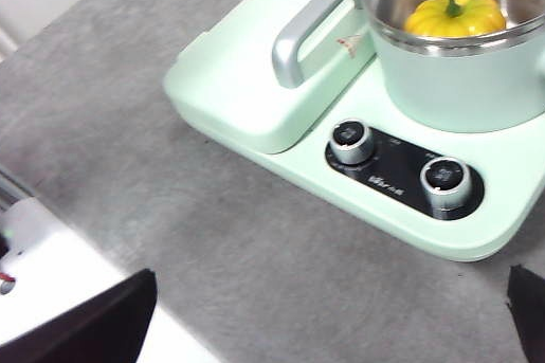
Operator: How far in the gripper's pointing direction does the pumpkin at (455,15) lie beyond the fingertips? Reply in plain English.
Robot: Around 11.1 in to go.
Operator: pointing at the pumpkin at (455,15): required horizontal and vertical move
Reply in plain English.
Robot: Just 3.8 in right and 1.9 in up.
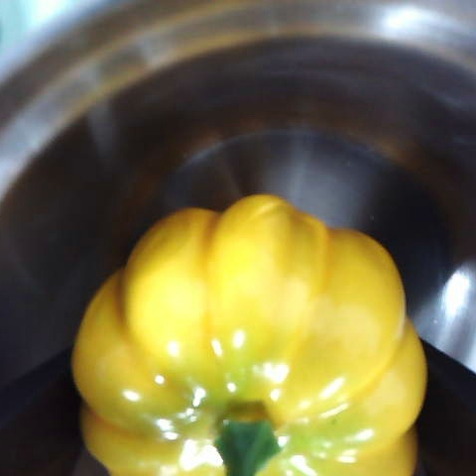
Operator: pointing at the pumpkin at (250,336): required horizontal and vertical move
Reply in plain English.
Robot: Just 0.0 in left and 1.2 in up.
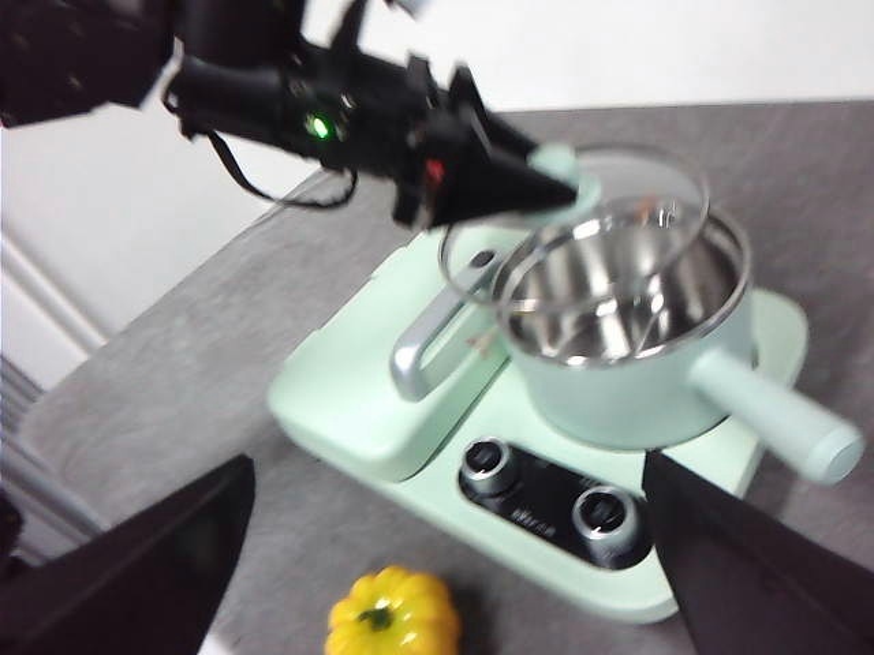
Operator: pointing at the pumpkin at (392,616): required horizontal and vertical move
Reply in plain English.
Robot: Just 1.3 in left and 8.7 in down.
